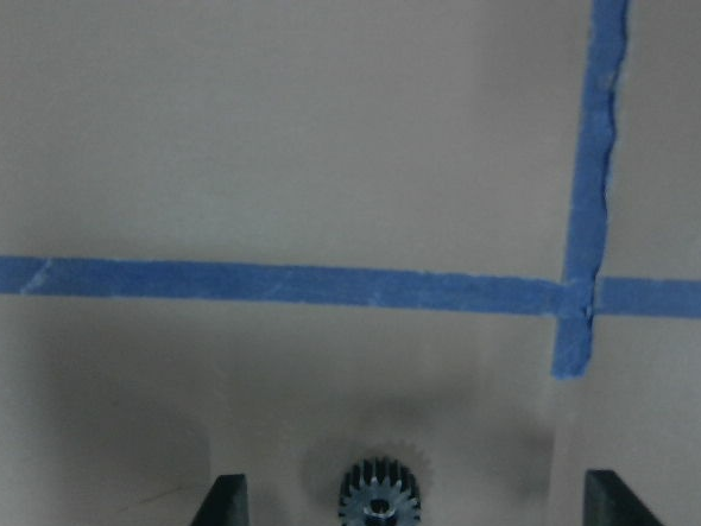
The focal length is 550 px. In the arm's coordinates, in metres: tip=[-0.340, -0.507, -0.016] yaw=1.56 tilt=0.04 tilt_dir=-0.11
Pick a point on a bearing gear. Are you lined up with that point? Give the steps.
Bearing gear: pixel (380, 505)
Spot straight below the gripper: (411, 484)
Error right in the picture ≈ -0.010 m
Error up in the picture ≈ 0.001 m
Picture right, in the arm's axes = (cos(yaw), sin(yaw)) = (cos(1.56), sin(1.56)) = (0.011, 1.000)
Picture up, in the arm's axes = (-sin(yaw), cos(yaw)) = (-1.000, 0.011)
Move = error right * picture right + error up * picture up = -0.010 * (0.011, 1.000) + 0.001 * (-1.000, 0.011) = (-0.001, -0.010) m
New position = tip + move = (-0.340, -0.507) + (-0.001, -0.010) = (-0.341, -0.517) m
Length of the move = sqrt((-0.001)^2 + (-0.010)^2) = 0.010 m
Lined up (within 0.02 m)? 0.010 < 0.02, so yes
